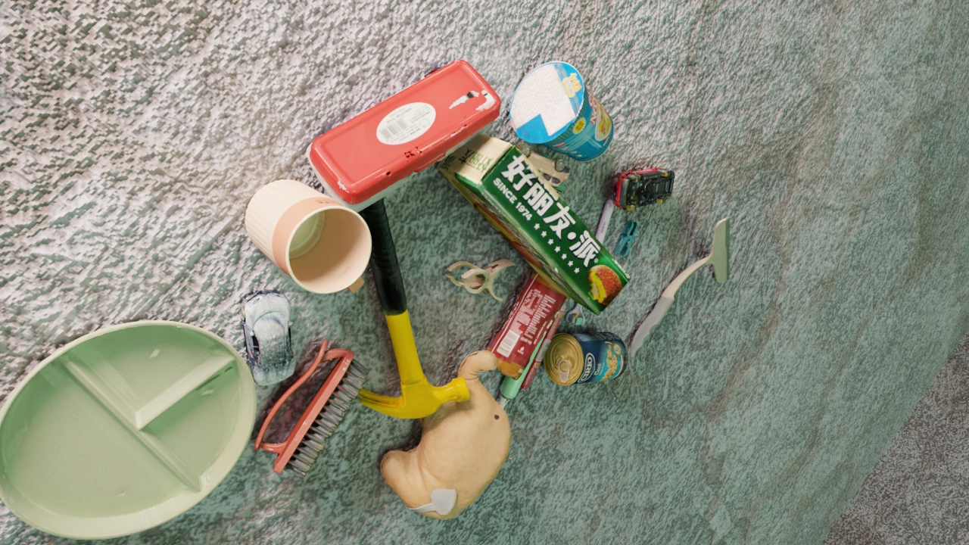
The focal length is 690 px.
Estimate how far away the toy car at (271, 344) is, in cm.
71.2
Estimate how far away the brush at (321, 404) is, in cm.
75.7
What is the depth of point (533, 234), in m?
0.767
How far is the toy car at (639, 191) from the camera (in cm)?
98.9
